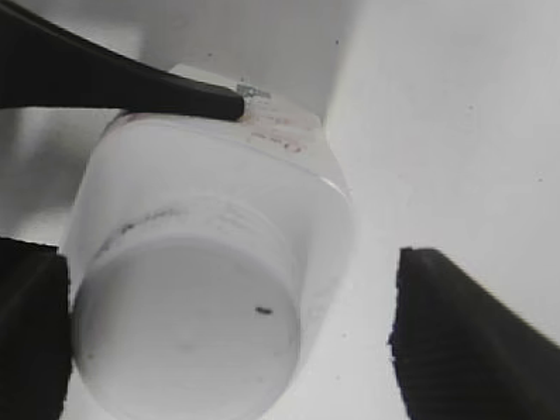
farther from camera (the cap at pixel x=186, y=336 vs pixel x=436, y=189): pixel x=436, y=189
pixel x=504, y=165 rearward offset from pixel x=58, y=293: 0.129 m
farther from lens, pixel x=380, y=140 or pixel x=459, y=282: pixel x=380, y=140
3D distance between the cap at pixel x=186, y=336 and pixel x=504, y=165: 0.155 m
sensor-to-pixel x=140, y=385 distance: 0.122 m
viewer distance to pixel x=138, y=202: 0.131 m
